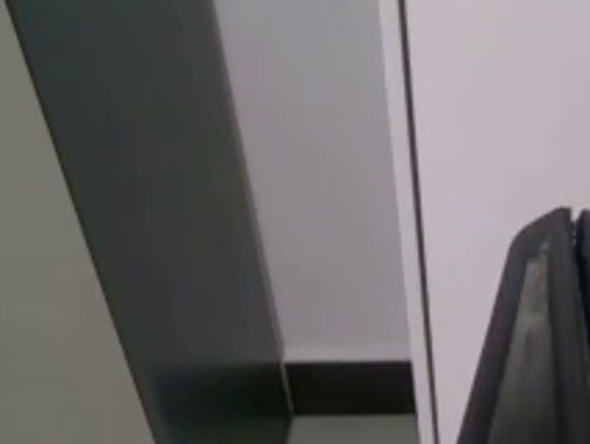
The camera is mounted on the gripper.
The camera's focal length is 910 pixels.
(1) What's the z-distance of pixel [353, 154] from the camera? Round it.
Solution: 0.80 m.
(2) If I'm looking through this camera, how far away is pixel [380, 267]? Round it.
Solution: 0.85 m.
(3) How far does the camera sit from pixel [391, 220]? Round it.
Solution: 0.82 m.
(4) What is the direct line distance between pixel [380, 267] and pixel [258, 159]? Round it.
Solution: 0.15 m.
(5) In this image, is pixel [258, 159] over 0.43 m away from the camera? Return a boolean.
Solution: True
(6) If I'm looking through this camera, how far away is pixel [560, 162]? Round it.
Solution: 0.48 m.
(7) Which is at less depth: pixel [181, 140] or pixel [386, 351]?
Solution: Pixel [181, 140].
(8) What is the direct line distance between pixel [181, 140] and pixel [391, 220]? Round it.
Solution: 0.22 m.
